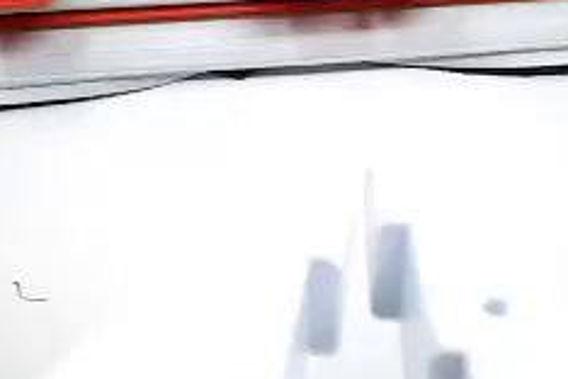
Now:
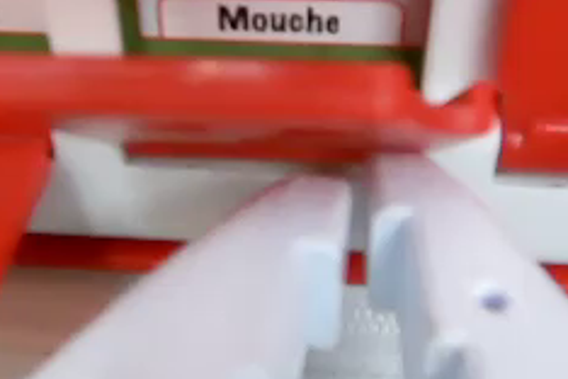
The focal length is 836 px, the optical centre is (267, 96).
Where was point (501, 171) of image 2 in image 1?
out of view
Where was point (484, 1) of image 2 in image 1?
out of view
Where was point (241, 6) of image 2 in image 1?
out of view
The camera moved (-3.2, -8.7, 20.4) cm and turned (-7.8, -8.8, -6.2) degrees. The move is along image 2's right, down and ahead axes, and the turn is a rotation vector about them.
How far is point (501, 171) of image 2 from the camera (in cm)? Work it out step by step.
Same point in image 1: out of view, so can't triangulate
Estimated depth ≈ 7.4 cm
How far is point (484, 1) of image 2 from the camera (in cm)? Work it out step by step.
Same point in image 1: out of view, so can't triangulate
Estimated depth ≈ 6.5 cm
